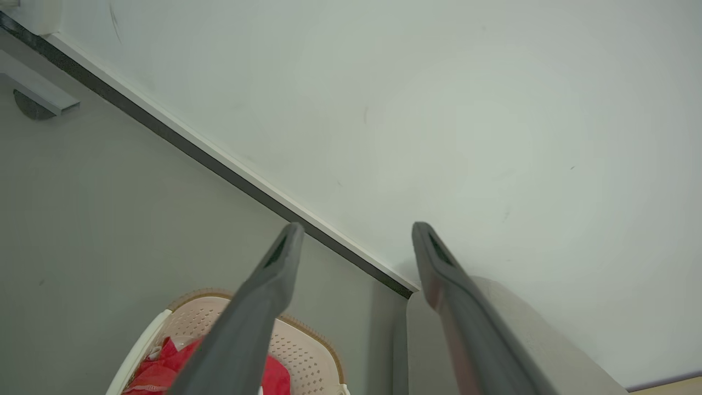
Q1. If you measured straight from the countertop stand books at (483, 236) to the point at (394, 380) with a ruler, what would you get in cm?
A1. I don't see any countertop stand books in this image.

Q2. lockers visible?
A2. no

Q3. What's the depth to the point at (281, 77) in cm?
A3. about 52.1 centimeters

